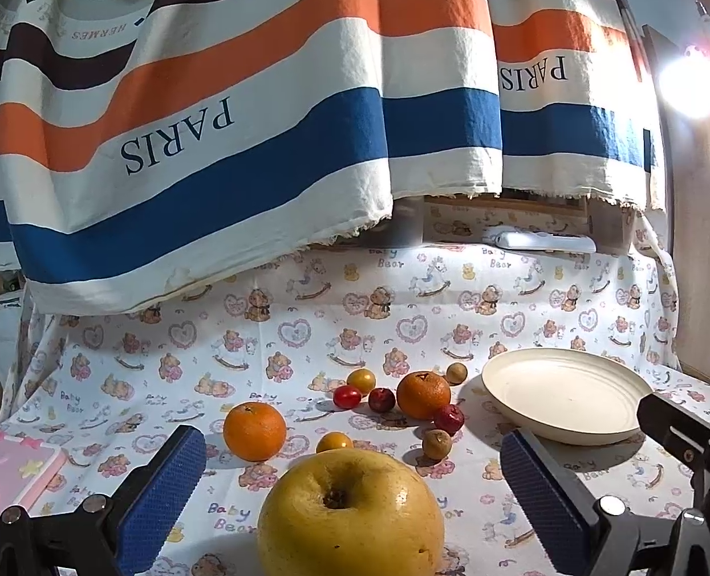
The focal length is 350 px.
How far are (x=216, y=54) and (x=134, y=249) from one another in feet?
0.71

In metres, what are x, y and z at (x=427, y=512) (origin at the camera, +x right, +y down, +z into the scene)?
(0.030, 0.091, 0.119)

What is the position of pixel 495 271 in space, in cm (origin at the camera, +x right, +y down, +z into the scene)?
(16.4, -2.2, 38.7)

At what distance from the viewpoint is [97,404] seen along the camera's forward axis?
32.5cm

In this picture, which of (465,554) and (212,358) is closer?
(465,554)

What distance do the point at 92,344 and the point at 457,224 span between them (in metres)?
0.52

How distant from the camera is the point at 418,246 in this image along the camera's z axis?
404 mm

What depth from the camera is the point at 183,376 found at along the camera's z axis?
0.36 meters

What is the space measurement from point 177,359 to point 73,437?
0.16 meters

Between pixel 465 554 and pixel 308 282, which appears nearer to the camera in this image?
pixel 465 554

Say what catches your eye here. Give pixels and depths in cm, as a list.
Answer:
- empty cream plate (569, 403): 29.1 cm
- big yellow pear-like fruit (350, 534): 10.3 cm

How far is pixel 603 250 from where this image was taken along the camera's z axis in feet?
1.40

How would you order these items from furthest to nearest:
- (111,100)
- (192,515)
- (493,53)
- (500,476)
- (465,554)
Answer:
(493,53)
(111,100)
(500,476)
(192,515)
(465,554)

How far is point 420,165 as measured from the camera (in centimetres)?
33.9

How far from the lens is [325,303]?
378 millimetres

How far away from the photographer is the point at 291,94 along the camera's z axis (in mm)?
277

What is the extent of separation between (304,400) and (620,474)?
12.03 inches

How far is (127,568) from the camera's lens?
4.4cm
